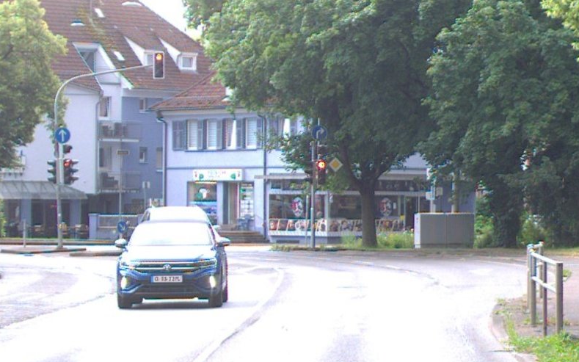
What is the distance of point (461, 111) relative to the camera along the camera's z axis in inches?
3043

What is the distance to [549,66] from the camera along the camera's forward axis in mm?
77464

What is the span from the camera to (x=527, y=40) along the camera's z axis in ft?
247

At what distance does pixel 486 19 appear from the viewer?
78963 mm

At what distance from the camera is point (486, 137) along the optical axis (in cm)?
7955

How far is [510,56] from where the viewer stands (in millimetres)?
75902

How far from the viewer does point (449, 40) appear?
7883 centimetres

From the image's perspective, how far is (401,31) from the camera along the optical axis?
79.6m

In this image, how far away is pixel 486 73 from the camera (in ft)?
251
